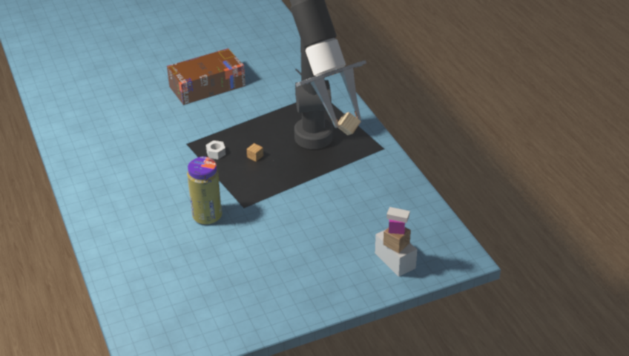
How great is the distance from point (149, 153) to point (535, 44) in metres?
2.560

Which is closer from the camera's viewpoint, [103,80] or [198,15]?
[103,80]

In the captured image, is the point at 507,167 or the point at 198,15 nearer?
the point at 198,15

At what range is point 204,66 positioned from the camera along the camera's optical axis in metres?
2.427

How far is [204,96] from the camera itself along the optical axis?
2425 mm

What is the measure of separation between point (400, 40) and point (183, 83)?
7.185 ft

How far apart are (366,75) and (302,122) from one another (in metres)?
1.970

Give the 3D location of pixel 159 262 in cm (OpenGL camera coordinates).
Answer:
(-31.2, -17.1, -198.9)

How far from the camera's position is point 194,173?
6.526 ft

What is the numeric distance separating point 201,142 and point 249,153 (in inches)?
5.26

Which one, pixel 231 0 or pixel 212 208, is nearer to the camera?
pixel 212 208

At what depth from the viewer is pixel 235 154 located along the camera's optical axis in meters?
2.257

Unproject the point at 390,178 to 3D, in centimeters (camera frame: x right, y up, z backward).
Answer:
(16.8, -0.1, -218.6)

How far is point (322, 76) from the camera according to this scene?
66.53 inches

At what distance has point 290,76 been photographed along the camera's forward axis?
2.503m

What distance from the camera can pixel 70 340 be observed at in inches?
121.11

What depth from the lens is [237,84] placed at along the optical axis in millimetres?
2453

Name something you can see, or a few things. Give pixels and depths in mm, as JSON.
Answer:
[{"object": "block", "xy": [397, 214], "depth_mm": 1894}, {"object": "nut", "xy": [216, 150], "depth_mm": 2238}]
